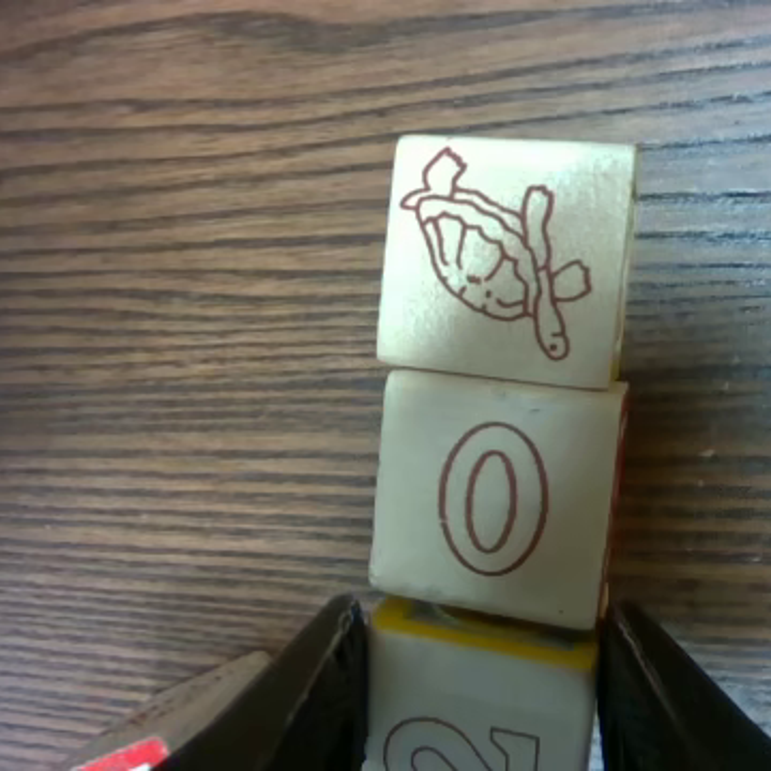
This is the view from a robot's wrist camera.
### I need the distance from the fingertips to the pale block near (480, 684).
Around 8 mm

